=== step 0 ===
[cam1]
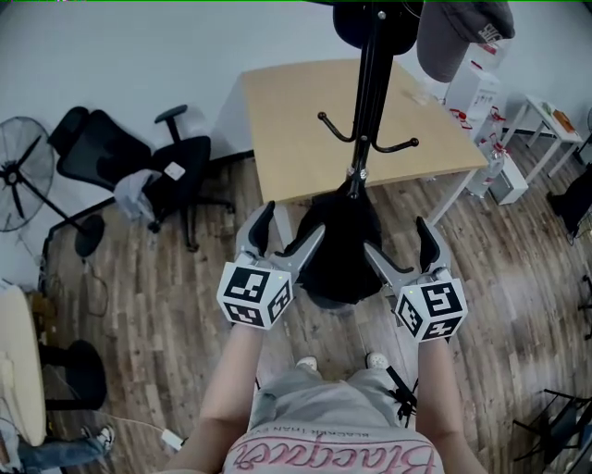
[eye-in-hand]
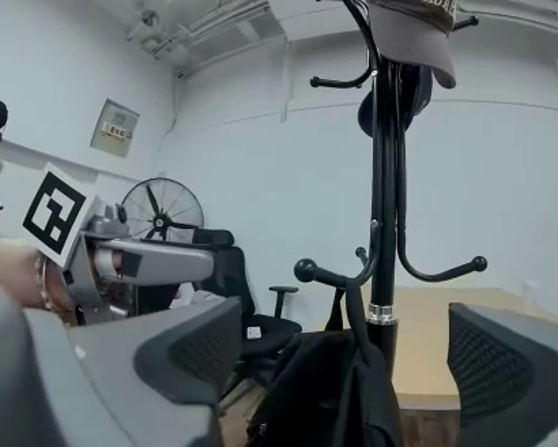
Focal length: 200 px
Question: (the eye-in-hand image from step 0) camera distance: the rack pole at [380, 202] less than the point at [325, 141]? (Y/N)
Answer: Y

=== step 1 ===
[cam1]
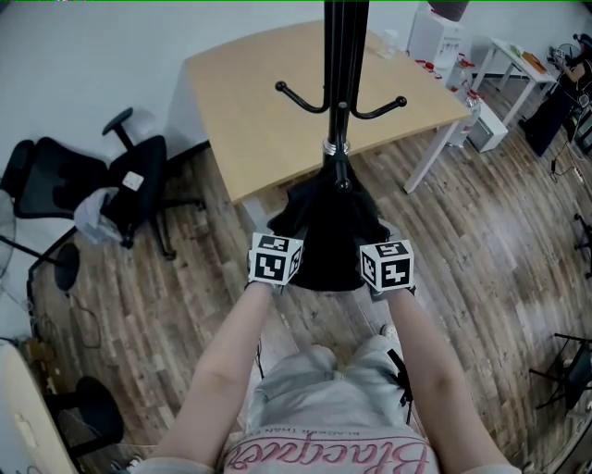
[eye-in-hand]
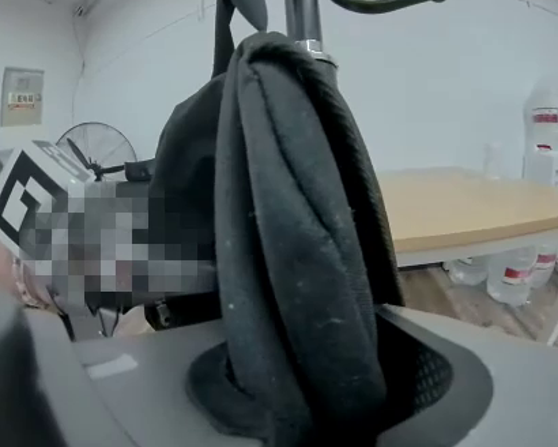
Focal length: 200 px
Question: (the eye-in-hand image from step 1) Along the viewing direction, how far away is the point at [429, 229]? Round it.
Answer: 1 ft

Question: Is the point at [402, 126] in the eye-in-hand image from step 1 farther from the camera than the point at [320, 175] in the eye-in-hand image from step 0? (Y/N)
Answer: N

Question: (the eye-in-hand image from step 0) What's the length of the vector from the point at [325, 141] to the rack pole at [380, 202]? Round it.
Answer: 5 ft

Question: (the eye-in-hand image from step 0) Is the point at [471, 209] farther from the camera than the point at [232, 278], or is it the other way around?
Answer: the point at [232, 278]

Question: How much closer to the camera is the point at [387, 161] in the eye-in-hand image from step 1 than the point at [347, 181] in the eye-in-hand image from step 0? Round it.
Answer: 1 ft

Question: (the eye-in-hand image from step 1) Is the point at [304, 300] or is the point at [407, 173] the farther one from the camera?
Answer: the point at [407, 173]

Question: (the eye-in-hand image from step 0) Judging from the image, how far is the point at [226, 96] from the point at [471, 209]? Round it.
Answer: 8 ft

